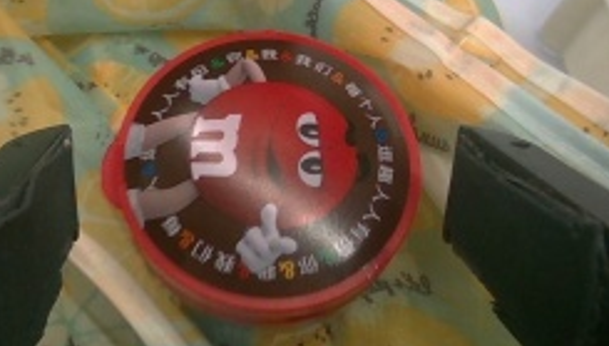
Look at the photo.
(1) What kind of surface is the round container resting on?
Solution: It is resting on a pale green and yellow patterned fabric or sheet.
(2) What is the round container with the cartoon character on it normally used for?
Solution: It is normally used for holding candy.
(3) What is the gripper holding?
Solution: Nothing; its jaws are open.
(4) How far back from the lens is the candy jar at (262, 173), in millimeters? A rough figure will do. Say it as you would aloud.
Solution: One hundred ten millimetres.
